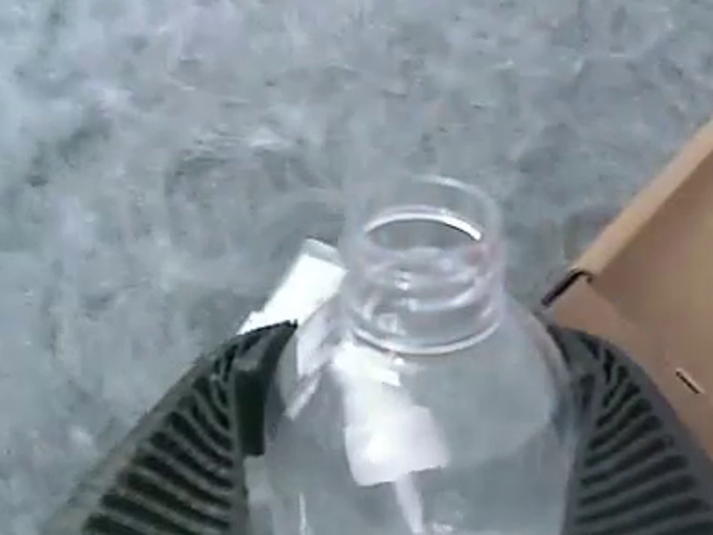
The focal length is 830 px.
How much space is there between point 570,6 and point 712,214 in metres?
0.080

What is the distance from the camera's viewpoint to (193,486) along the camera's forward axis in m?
0.099

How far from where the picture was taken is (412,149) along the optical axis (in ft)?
0.804

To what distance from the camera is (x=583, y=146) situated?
0.243m

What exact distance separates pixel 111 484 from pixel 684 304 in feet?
0.586

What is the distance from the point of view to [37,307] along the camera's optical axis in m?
0.238

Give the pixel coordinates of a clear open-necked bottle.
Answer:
(418, 328)

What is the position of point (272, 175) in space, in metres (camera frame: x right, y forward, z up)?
(-0.024, 0.245, 0.027)

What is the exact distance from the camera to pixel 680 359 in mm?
225

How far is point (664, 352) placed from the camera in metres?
0.226

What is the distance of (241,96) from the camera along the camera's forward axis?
0.252 metres

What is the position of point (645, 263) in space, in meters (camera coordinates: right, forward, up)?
(0.084, 0.232, 0.001)

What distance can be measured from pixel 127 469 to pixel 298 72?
0.572 feet

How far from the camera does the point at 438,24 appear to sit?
256 mm
